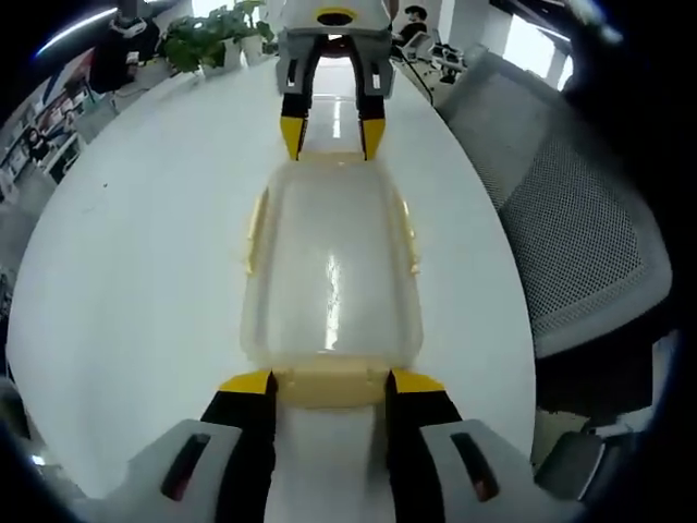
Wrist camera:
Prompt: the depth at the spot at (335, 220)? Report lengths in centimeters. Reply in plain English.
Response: Approximately 16.2 cm.

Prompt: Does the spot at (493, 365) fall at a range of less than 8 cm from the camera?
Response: nope

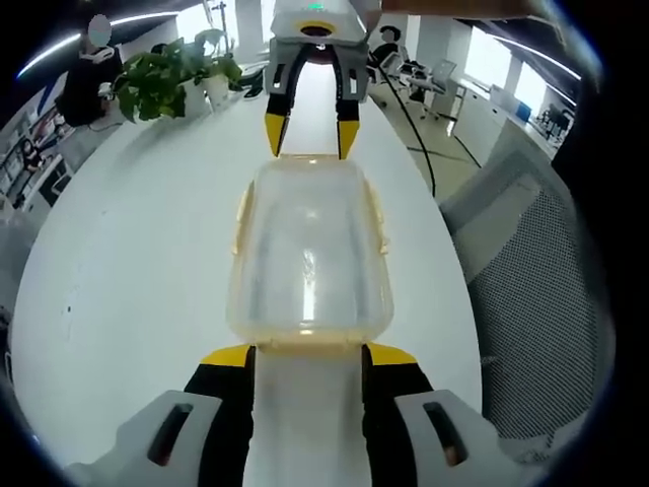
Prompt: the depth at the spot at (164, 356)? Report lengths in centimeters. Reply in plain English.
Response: Approximately 15.6 cm.

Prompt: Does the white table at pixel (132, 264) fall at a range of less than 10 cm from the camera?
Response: nope

